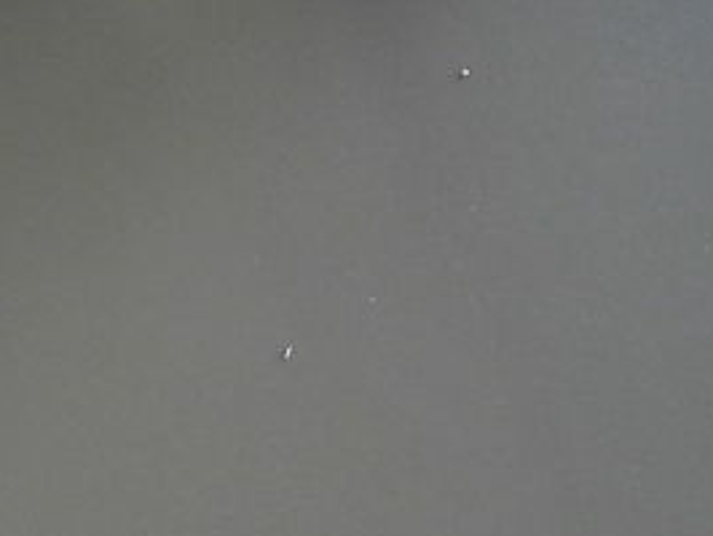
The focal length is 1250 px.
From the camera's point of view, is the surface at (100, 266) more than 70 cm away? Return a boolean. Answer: False
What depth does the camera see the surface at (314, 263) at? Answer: About 33.6 cm.
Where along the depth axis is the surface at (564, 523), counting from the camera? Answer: About 34.2 cm.
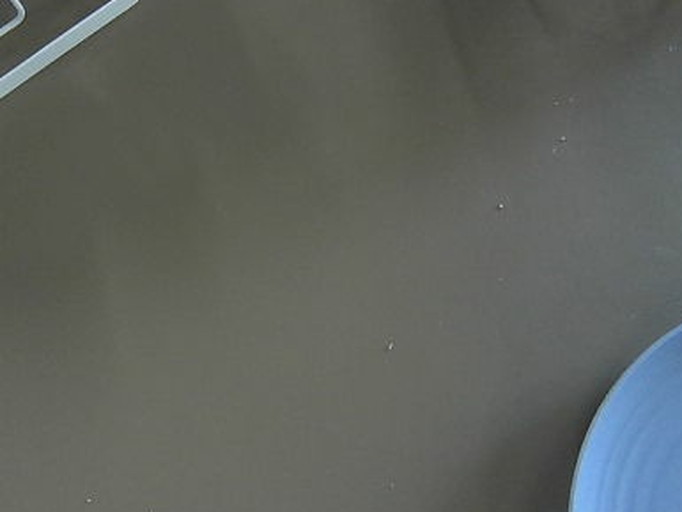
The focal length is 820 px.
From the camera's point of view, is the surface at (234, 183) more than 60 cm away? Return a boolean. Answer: False
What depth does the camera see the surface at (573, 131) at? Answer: About 42.9 cm.
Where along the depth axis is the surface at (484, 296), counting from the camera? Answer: About 41.1 cm.
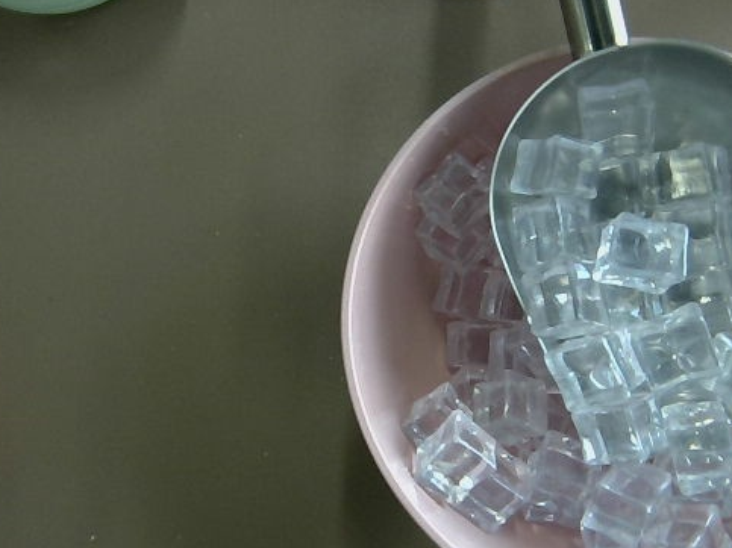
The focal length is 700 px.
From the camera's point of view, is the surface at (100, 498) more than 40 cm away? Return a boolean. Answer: False
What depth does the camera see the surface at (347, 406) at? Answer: About 32.6 cm.
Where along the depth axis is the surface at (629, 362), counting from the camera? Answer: About 23.5 cm.
